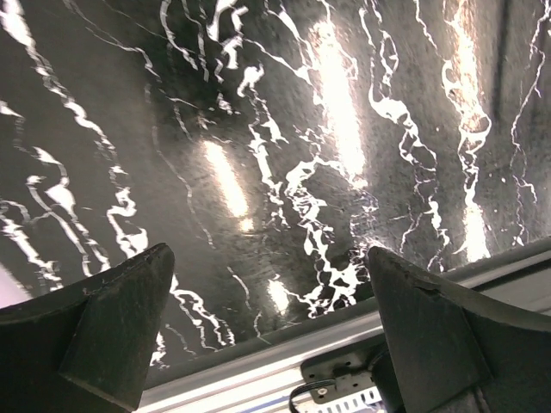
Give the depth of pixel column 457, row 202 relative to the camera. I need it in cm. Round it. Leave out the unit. 29
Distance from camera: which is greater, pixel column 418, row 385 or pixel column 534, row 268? pixel column 534, row 268
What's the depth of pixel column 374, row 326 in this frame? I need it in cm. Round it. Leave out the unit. 35
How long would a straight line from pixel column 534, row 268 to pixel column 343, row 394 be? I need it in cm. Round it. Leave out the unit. 25
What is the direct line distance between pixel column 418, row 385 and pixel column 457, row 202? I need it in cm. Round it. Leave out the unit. 23
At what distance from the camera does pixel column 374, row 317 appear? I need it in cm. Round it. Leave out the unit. 35
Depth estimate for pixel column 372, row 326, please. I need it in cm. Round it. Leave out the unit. 35
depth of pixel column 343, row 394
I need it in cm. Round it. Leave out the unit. 39
